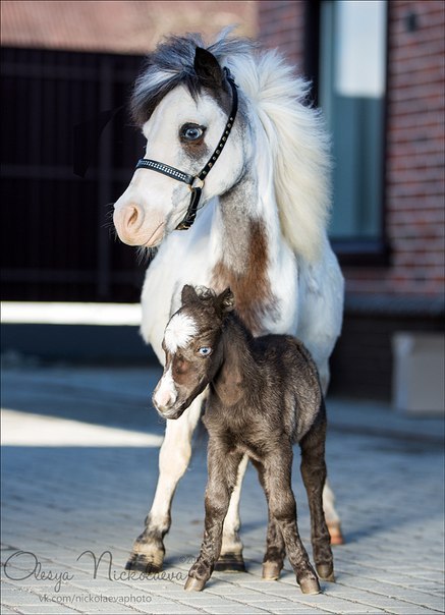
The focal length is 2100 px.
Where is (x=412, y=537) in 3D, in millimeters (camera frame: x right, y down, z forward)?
(1057, 1274, 11670)

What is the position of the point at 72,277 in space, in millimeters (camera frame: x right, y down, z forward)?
(-2456, -493, 34496)

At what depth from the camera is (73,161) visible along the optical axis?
9.84 meters

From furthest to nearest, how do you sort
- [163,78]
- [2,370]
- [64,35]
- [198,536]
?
[64,35]
[2,370]
[198,536]
[163,78]

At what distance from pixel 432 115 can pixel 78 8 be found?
17.9m

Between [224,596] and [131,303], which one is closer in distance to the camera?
[224,596]

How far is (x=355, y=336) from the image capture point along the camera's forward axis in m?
22.5

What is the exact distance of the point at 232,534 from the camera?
1000cm

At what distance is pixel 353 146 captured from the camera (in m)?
23.5

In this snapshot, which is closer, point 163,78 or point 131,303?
point 163,78

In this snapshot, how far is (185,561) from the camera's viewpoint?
1028 cm

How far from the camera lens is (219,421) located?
8.38 meters

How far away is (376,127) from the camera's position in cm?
2296

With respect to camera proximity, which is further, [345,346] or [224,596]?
[345,346]

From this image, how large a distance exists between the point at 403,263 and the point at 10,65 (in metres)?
14.4

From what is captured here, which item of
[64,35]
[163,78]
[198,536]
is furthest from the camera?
[64,35]

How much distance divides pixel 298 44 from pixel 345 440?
6976 mm

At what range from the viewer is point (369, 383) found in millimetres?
22238

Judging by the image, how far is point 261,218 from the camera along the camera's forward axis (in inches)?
370

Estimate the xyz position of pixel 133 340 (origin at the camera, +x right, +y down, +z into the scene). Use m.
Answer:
(-1.40, 0.52, 33.23)

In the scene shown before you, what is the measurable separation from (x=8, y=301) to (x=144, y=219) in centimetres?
2609

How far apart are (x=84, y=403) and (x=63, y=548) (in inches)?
505

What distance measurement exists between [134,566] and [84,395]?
15.2m
